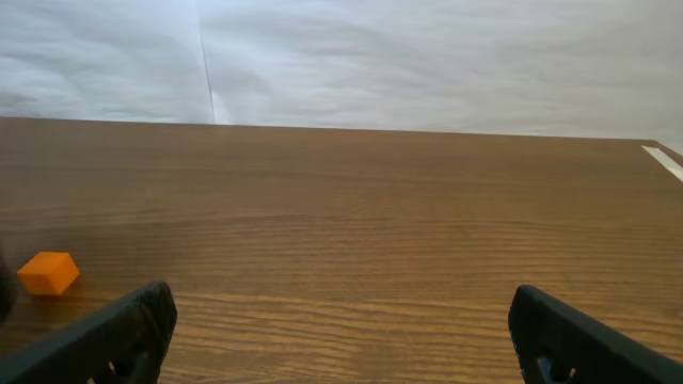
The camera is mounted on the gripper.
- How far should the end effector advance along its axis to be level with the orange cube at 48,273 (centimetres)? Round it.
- 15 centimetres
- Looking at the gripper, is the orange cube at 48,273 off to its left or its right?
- left
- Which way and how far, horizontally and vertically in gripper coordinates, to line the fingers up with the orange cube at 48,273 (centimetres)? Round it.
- 25 centimetres to the left, 12 centimetres down
